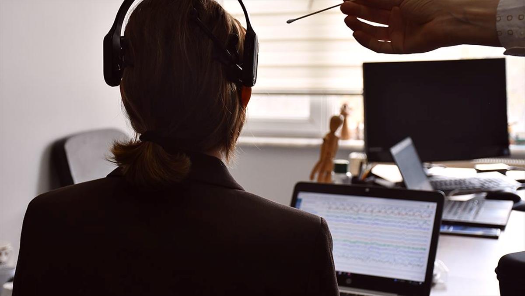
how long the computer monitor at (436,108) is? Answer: Around 0.49 metres, longest side.
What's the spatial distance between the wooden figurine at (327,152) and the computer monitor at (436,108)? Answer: About 0.51 metres.
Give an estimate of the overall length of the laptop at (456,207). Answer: Looks like 0.41 metres.
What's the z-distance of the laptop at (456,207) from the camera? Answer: Roughly 2.87 metres from the viewpoint.
